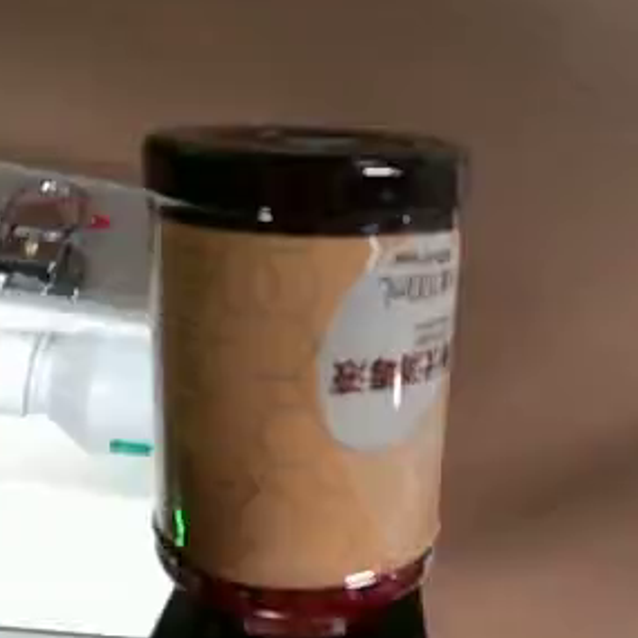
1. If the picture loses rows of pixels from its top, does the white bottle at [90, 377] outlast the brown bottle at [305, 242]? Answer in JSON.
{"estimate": "yes"}
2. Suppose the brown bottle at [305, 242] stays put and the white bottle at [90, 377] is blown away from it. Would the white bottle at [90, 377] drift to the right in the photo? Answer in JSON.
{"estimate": "no"}
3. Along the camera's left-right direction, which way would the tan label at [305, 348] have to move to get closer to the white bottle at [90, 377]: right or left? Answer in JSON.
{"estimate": "left"}
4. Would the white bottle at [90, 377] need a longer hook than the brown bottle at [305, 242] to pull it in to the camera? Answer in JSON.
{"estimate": "yes"}
